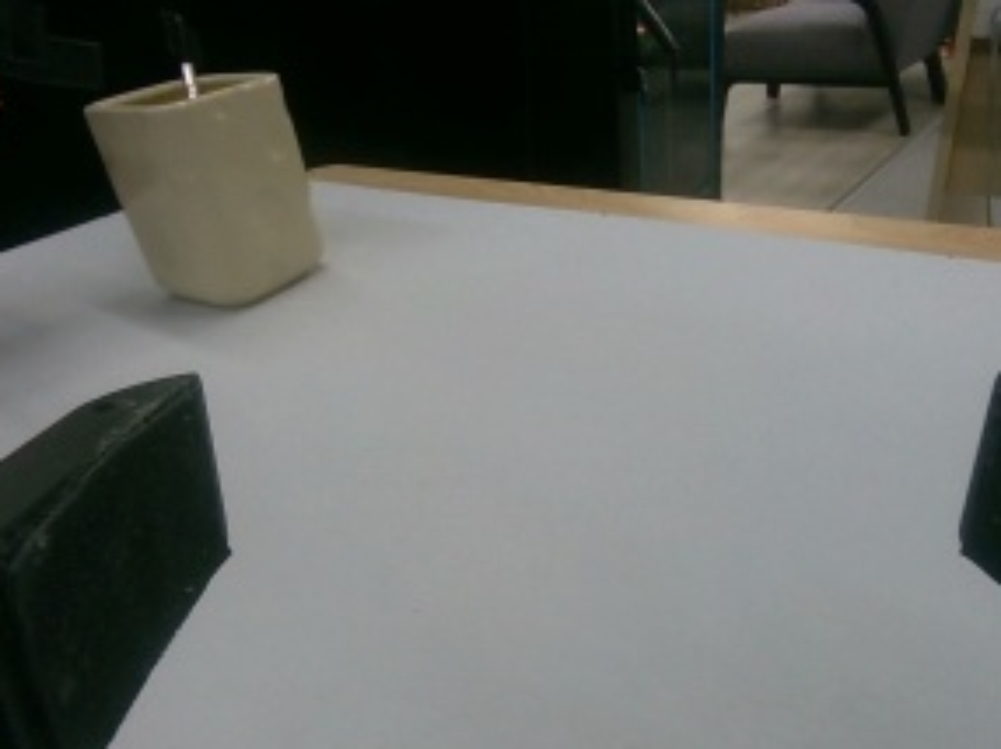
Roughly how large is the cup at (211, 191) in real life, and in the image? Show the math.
Actual span ≈ 13.4 cm
Endpoints: (177, 83), (247, 303)
Apparent span = √((247 − 177)² + (303 − 83)²) = 231 px
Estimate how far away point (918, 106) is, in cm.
331.4
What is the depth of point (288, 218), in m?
0.422
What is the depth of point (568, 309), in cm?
37.5
